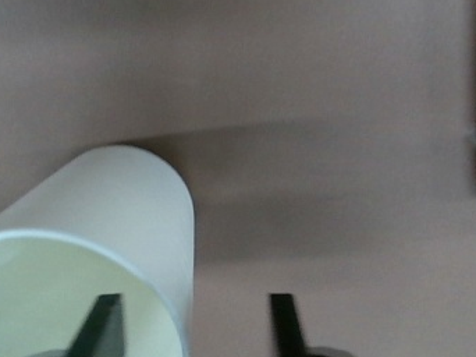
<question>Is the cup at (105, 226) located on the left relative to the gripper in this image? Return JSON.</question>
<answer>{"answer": true}</answer>
